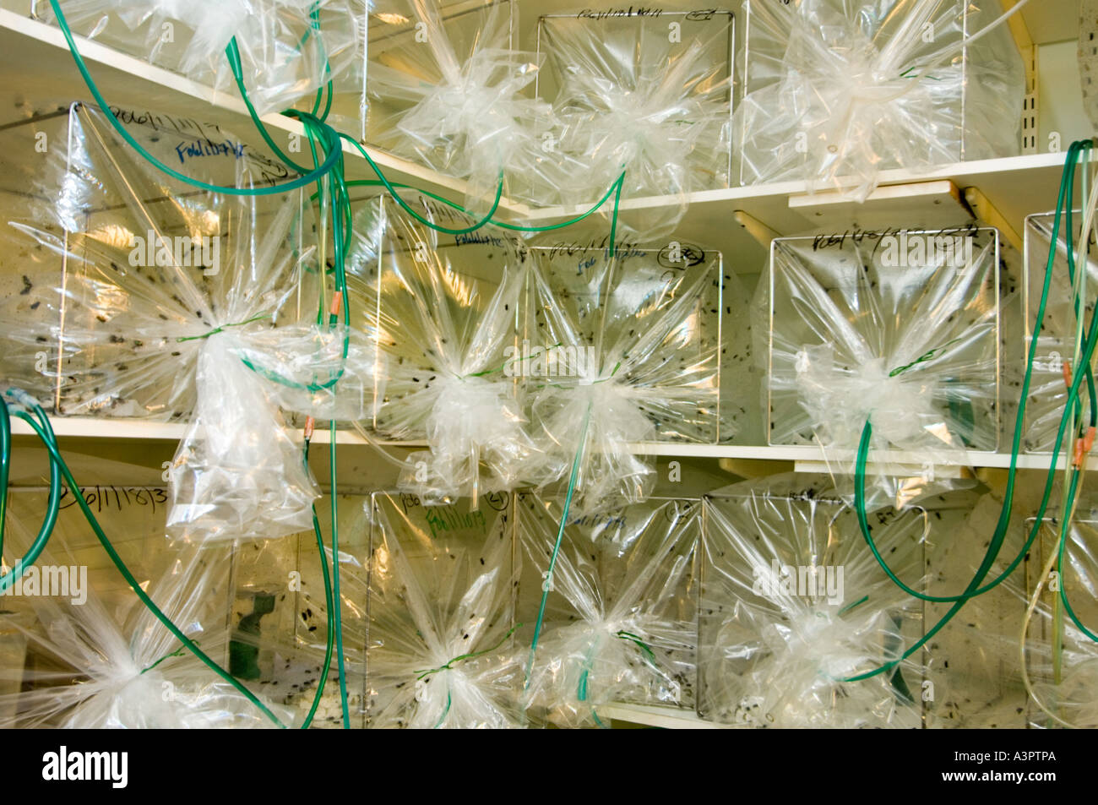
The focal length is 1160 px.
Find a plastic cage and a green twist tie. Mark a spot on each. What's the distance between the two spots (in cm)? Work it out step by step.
Plastic cage: pixel (1050, 326), depth ≈ 119.7 cm
Green twist tie: pixel (465, 655), depth ≈ 134.4 cm
Difference in the image plane ≈ 71.6 cm
Depth difference = 134.4 - 119.7 = 14.7 cm
Total distance = √(difference in the image plane² + depth difference²) = √(71.6² + 14.7²) = 73.1 cm
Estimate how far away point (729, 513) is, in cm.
134.9
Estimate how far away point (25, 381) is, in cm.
107.6
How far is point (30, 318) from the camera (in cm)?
107.1
